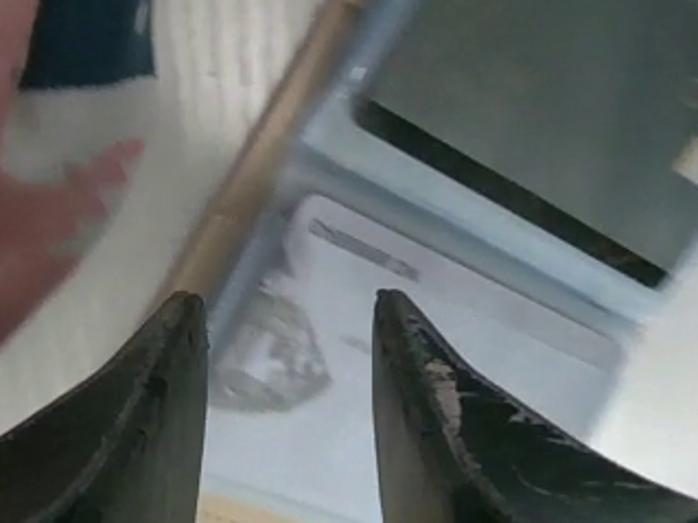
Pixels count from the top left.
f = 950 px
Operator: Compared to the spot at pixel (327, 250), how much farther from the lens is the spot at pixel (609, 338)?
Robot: 1.4 inches.
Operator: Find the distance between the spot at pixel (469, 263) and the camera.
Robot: 7.2 inches.
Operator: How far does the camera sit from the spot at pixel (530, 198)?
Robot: 7.2 inches.
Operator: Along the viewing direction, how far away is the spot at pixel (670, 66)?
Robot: 7.3 inches.
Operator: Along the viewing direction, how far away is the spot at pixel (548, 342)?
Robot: 7.8 inches.
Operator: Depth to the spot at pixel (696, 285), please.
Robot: 8.6 inches.
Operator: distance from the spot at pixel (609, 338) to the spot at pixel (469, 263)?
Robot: 1.7 inches.
